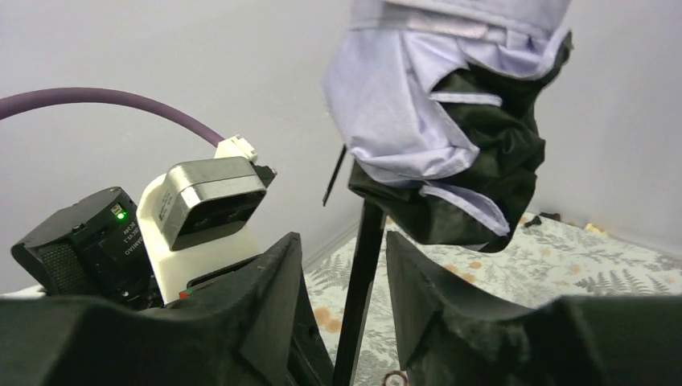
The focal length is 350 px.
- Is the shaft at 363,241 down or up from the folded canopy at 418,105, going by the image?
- Down
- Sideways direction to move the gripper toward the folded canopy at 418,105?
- Right
